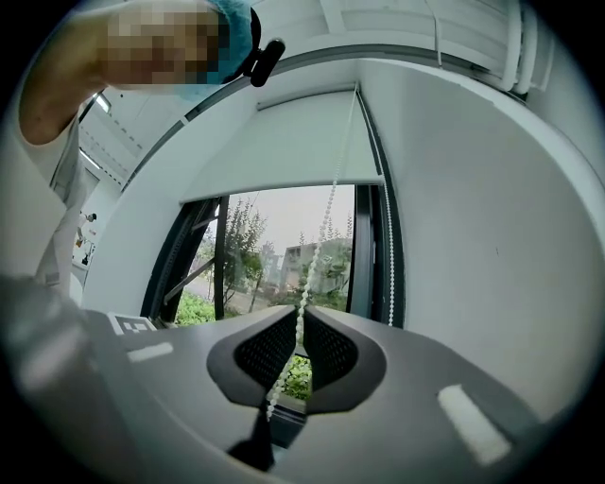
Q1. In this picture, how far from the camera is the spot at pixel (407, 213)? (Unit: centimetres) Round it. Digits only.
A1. 21

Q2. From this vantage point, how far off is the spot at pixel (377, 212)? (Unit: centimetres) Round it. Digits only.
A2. 30

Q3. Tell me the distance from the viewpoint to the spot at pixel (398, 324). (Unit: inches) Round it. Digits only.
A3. 7

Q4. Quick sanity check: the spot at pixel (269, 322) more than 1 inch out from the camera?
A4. yes

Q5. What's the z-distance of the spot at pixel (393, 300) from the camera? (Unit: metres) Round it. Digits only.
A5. 0.19

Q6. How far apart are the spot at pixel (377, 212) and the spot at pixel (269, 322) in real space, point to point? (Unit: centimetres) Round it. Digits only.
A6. 31

